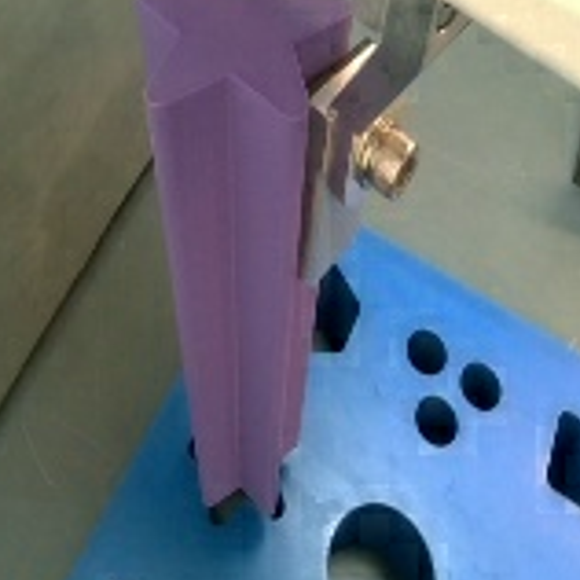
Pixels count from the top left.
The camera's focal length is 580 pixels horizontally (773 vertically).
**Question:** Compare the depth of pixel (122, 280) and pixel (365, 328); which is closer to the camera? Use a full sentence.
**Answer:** Out of pixel (122, 280) and pixel (365, 328), closest to the camera is pixel (365, 328).

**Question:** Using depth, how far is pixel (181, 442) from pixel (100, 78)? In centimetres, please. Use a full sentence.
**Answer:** The Euclidean distance from pixel (181, 442) to pixel (100, 78) measures 19.0cm.

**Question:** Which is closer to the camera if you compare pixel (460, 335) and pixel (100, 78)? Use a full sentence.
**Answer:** For pixel (460, 335) versus pixel (100, 78), closer to the camera is pixel (460, 335).

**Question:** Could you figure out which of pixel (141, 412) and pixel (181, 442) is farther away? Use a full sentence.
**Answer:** Checking pixel (141, 412) against pixel (181, 442), the farther from the camera turns out to be pixel (141, 412).

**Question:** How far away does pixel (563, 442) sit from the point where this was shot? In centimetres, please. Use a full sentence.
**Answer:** The z-distance from the camera to pixel (563, 442) is 28.0cm.

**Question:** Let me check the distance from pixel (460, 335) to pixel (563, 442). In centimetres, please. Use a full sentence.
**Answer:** The real-world distance between pixel (460, 335) and pixel (563, 442) is approximately 6.0cm.

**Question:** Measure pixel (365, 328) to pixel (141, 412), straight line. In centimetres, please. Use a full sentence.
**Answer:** The straight-line distance between pixel (365, 328) and pixel (141, 412) is 12.4cm.

